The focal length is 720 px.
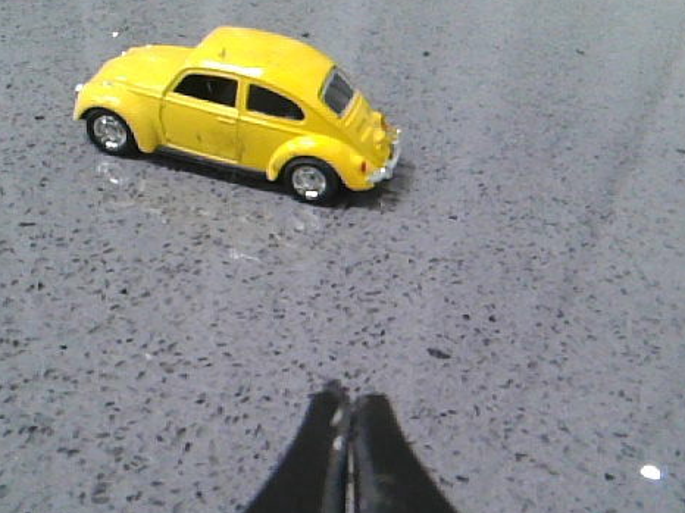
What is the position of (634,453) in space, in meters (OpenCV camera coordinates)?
(0.071, 0.048, 0.176)

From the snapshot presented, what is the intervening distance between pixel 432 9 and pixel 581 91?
0.111 meters

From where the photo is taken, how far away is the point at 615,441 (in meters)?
0.178

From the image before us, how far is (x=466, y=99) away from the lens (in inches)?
12.72

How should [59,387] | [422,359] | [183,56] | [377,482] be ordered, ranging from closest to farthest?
[377,482] → [59,387] → [422,359] → [183,56]

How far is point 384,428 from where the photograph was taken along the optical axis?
0.323 feet

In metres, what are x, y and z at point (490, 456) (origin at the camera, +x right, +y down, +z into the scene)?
(0.035, 0.047, 0.170)

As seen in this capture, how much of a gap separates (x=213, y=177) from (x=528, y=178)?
0.389 feet

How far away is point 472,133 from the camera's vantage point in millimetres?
298

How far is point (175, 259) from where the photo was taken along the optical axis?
8.33 inches

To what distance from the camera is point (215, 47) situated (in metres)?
0.236

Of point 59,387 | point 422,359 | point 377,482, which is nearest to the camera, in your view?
point 377,482

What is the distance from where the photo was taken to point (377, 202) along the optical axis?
0.249 m

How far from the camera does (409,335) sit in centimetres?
19.8

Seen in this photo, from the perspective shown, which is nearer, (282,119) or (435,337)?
(435,337)

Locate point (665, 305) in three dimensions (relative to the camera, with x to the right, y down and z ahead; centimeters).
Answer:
(10.0, 1.5, 22.4)

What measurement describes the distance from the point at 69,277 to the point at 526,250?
0.462 feet

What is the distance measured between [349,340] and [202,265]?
0.165 feet

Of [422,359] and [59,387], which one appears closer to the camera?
[59,387]

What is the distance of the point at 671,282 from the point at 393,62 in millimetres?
173

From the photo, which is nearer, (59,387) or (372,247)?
(59,387)

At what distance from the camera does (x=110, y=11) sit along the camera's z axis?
34.8cm

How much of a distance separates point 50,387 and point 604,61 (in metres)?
0.326
